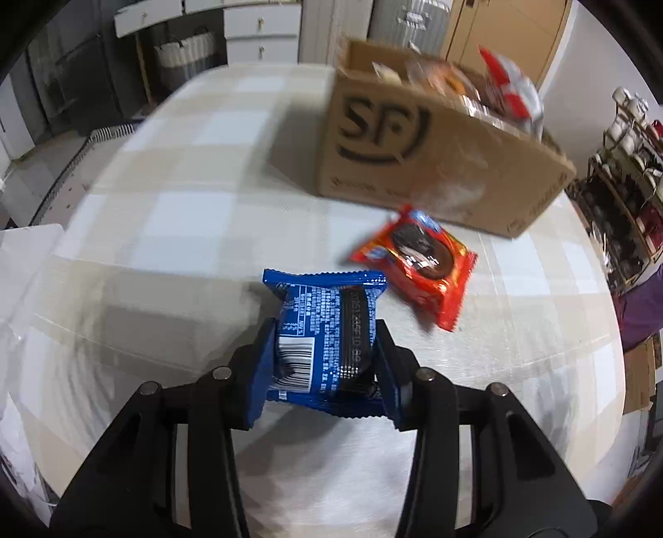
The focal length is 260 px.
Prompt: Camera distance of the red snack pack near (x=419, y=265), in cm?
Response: approx. 16.3 cm

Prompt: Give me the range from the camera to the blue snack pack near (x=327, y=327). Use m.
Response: approx. 0.112 m

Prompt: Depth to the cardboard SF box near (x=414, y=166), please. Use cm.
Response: approx. 16.9 cm

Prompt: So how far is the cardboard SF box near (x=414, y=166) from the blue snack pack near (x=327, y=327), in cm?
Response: approx. 13.1 cm

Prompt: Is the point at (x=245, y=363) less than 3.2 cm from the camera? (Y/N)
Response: N

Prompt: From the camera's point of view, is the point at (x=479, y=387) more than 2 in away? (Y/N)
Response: Y

